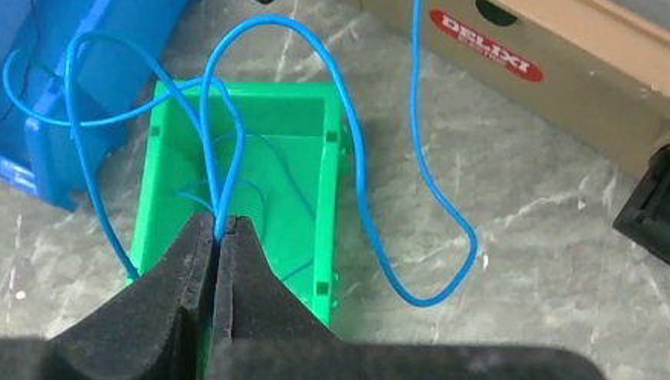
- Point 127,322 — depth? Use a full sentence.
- As far as I can tell, point 127,322 is 8.2 cm from the camera.
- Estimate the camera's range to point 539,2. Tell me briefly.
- From the lens, point 539,2 is about 30.7 cm away.
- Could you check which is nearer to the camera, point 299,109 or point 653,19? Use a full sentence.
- Of point 653,19 and point 299,109, the one nearer the lens is point 653,19.
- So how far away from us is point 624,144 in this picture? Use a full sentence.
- In this image, the depth of point 624,144 is roughly 41.2 cm.
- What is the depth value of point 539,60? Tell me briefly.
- The range from the camera to point 539,60 is 38.8 cm.
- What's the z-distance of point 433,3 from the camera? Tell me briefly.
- The photo places point 433,3 at a depth of 40.8 cm.
